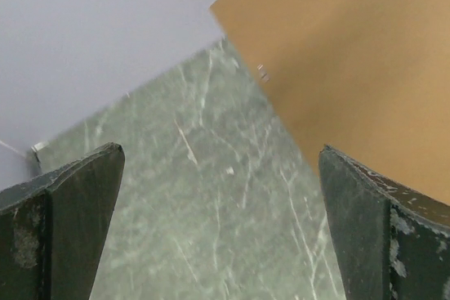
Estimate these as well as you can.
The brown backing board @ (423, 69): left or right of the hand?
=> Right.
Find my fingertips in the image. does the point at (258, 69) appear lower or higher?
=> Higher.
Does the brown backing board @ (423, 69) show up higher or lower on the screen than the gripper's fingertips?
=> Higher.
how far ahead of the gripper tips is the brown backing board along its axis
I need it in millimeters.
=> 175 mm.
